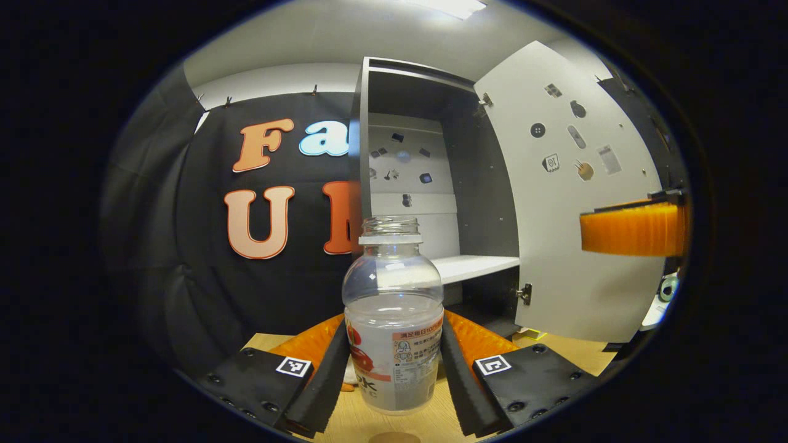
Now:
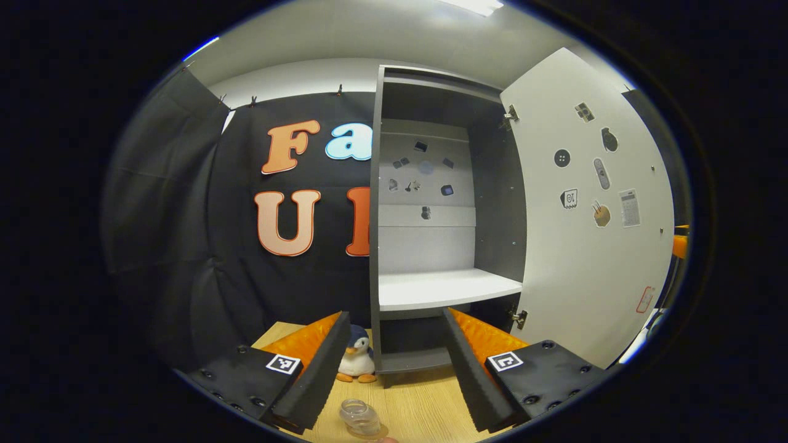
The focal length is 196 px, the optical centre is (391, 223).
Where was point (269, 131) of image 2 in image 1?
[243, 130]
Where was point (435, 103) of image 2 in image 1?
[412, 95]
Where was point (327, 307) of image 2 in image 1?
[309, 313]
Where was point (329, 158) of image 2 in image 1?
[303, 154]
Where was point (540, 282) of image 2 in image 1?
[538, 249]
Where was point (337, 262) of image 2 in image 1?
[314, 262]
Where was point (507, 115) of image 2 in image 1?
[481, 102]
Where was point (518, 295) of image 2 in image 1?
[517, 268]
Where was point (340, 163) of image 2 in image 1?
[314, 159]
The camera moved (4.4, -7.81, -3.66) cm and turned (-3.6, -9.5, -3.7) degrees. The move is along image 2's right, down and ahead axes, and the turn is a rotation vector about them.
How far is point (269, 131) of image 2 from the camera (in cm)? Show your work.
Same point in image 1: (243, 130)
Lens distortion: too large to triangulate
Depth by eye ≈ 81.3 cm
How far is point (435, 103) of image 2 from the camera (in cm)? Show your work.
Same point in image 1: (412, 95)
Lens distortion: too large to triangulate
Depth by eye ≈ 51.5 cm
